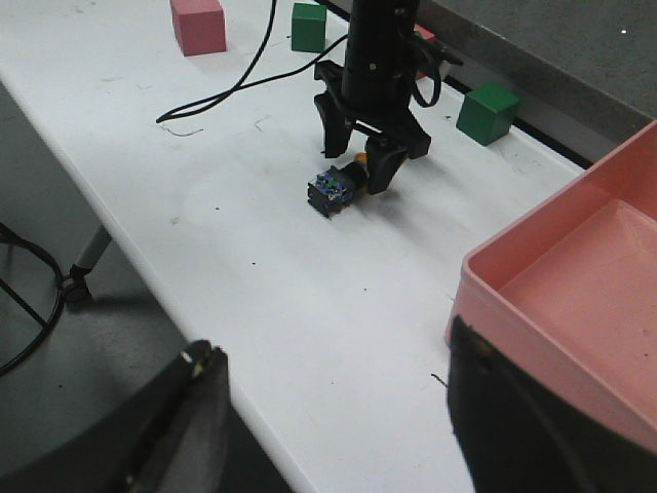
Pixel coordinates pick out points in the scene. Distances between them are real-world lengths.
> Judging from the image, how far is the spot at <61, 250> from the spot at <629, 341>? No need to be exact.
They're about 136 centimetres apart.
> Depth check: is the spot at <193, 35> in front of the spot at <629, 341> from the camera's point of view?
No.
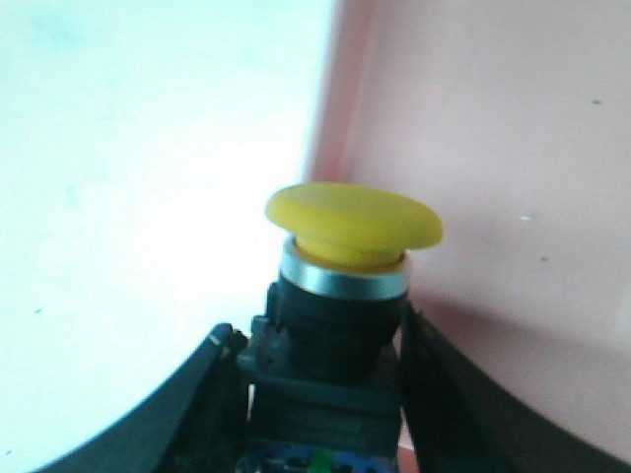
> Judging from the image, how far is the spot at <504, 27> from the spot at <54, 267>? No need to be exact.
They're about 30 centimetres apart.
